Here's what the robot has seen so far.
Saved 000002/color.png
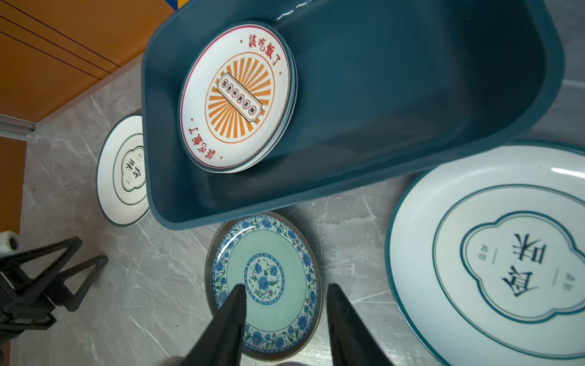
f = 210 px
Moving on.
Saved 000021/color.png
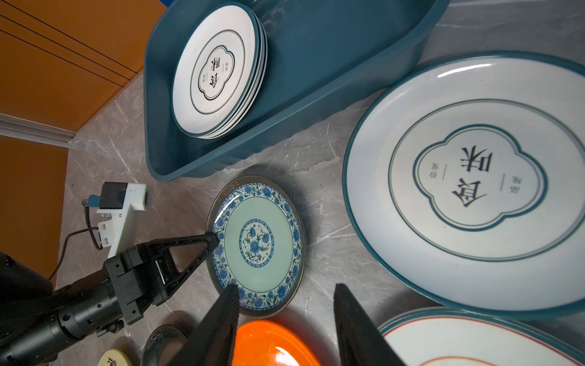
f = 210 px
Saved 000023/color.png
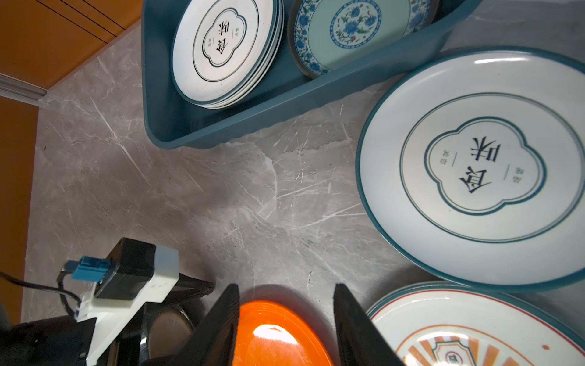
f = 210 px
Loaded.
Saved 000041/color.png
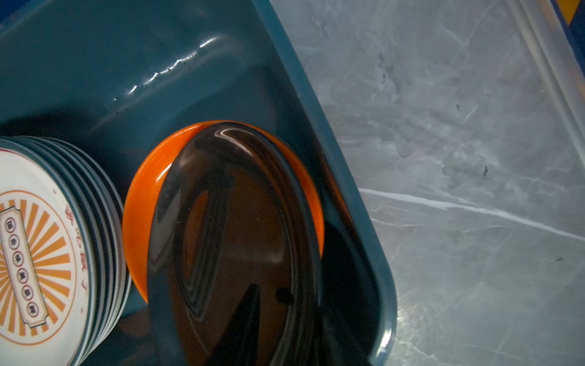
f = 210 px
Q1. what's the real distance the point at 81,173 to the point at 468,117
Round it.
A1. approx. 29 cm

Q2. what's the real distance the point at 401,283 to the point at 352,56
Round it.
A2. approx. 17 cm

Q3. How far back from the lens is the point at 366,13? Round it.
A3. approx. 16 cm

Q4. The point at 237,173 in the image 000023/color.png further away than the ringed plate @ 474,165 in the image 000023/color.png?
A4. yes

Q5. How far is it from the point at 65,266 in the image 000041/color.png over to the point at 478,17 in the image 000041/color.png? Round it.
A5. approx. 35 cm

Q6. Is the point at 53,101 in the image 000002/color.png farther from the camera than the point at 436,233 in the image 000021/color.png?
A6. yes

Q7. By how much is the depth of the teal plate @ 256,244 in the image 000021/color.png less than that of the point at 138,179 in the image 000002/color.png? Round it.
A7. 10 cm

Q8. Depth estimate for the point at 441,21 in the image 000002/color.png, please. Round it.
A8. approx. 20 cm

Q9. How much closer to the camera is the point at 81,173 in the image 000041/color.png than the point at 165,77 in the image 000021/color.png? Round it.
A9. 19 cm

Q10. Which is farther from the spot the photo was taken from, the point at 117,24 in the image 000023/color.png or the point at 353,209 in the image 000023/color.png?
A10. the point at 117,24 in the image 000023/color.png

